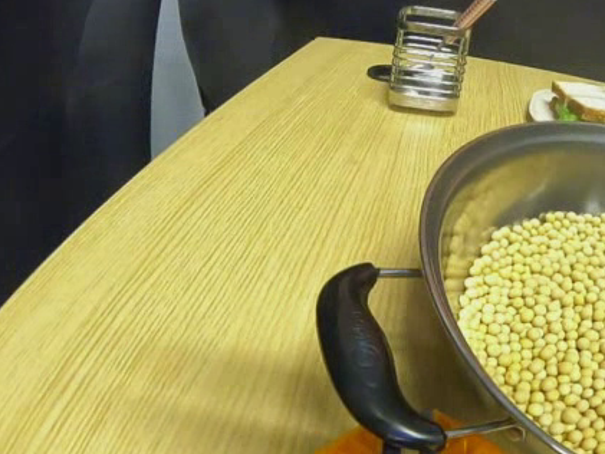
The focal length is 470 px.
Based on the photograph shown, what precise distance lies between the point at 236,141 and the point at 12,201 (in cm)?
39.9

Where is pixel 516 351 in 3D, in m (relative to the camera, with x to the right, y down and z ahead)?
(0.099, 0.070, 0.194)

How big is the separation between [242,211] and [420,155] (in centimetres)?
15.6

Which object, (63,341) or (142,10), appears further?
(142,10)

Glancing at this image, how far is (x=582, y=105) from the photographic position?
36.3 centimetres

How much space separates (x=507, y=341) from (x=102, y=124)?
0.648 m

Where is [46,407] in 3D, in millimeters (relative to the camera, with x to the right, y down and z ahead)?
(-129, 98, 181)

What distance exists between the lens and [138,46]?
0.639m

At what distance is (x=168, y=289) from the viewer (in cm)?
24.4

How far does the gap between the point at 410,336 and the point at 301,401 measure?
66 mm

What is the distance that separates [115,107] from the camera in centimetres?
65.3

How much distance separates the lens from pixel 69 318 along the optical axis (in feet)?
0.740

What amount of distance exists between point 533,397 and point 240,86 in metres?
0.787

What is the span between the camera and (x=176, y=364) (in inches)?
8.15

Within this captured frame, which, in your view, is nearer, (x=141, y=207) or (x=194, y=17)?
(x=141, y=207)

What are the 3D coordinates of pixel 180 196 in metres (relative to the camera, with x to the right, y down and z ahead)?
(-0.085, -0.023, 0.310)

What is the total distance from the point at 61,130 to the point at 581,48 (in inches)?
31.70

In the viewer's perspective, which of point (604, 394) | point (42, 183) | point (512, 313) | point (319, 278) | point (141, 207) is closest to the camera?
point (604, 394)

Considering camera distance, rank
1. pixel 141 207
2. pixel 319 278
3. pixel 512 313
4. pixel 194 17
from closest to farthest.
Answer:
pixel 512 313 → pixel 319 278 → pixel 141 207 → pixel 194 17

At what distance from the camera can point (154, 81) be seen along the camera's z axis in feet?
2.409

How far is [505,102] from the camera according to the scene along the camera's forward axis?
1.496ft

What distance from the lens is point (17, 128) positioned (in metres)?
0.519
